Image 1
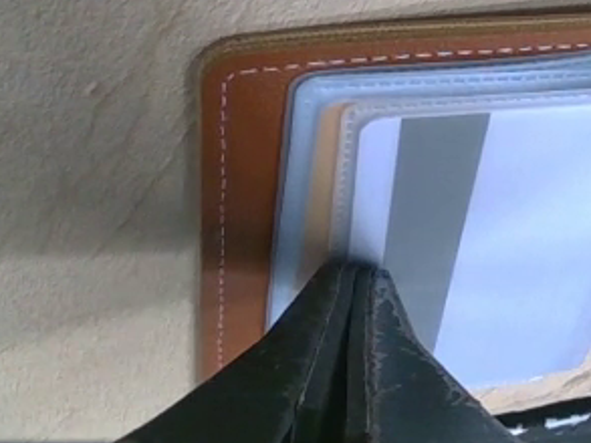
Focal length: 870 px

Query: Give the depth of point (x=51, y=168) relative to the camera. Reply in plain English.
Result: Maybe 12.0cm.
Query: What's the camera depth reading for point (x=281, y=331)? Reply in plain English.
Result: It's 11.1cm away.
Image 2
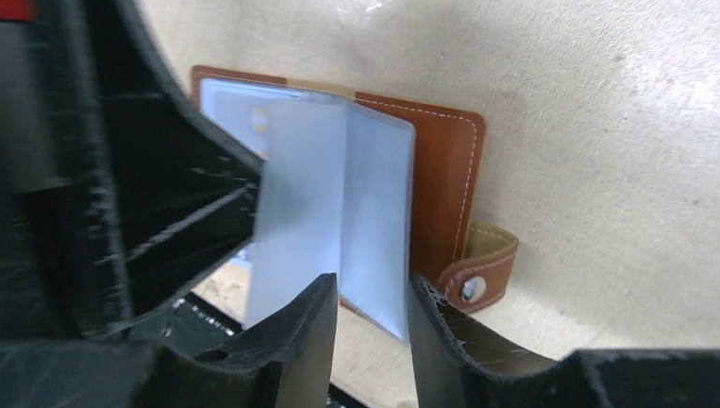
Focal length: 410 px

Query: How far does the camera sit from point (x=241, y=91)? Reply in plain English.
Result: The camera is 19.6cm from point (x=241, y=91).
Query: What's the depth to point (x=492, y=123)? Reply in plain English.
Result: About 15.9cm.
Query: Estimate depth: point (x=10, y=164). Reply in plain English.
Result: 6.9cm from the camera.
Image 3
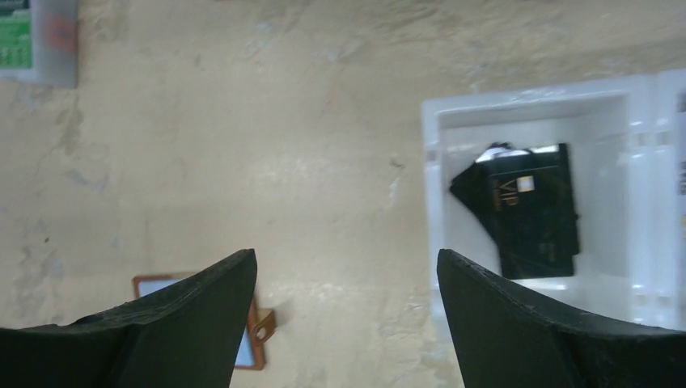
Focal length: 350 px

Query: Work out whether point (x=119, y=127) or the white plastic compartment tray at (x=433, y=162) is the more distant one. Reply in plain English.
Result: Point (x=119, y=127) is further.
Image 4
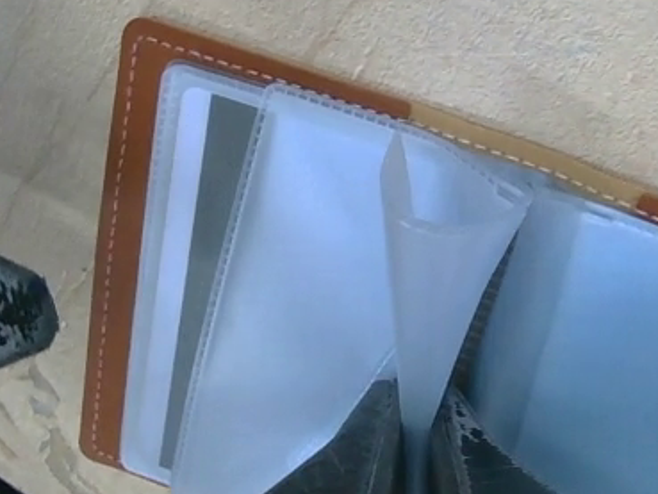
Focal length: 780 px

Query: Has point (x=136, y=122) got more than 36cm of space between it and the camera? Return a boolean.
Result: false
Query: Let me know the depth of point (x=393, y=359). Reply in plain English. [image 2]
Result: Depth: 21.2cm.
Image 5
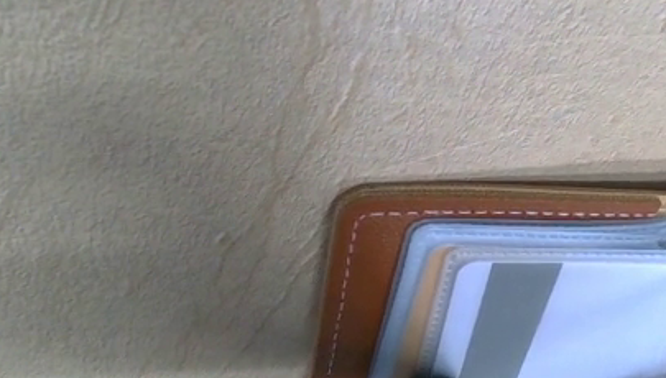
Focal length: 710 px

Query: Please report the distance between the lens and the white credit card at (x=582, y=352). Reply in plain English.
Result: The camera is 14.0cm from the white credit card at (x=582, y=352).
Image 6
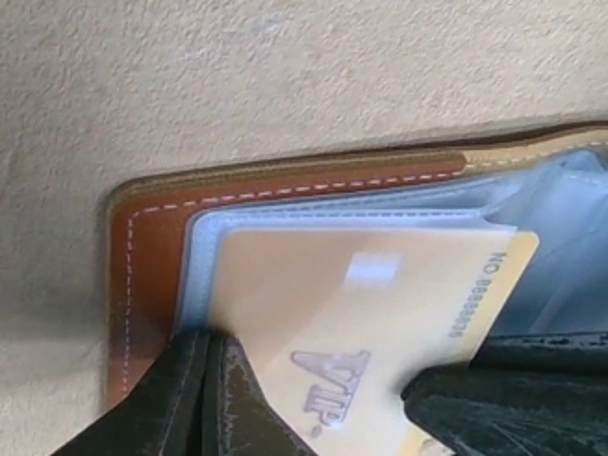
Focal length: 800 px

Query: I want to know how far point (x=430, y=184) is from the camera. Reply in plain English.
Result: Close to 13.2cm.
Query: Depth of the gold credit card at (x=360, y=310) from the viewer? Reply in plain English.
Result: It's 14.7cm away.
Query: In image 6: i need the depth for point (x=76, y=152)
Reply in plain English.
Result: The depth is 10.5cm.
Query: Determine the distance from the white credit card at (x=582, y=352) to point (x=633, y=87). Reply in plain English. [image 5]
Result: About 6.0cm apart.
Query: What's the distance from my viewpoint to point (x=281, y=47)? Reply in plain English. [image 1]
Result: Approximately 11.1cm.
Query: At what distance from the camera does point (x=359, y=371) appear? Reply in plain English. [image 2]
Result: Around 22.4cm.
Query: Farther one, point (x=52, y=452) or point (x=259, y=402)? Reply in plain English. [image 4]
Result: The more distant is point (x=52, y=452).
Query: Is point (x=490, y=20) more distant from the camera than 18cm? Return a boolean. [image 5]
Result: false
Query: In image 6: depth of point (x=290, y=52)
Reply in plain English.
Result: Point (x=290, y=52) sits about 10.6cm away.
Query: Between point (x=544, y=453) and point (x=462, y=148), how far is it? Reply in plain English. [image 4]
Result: Roughly 5.8cm.
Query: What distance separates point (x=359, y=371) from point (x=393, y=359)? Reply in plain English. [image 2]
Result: 2.5cm
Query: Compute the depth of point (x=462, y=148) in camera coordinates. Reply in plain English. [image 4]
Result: Roughly 13.4cm from the viewpoint.
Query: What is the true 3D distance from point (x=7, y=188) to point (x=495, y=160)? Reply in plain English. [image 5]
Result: About 6.8cm.
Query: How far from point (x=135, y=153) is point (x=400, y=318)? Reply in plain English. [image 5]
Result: Just about 5.4cm.
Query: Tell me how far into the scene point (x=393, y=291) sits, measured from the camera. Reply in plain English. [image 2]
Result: The camera is 17.0cm from point (x=393, y=291).
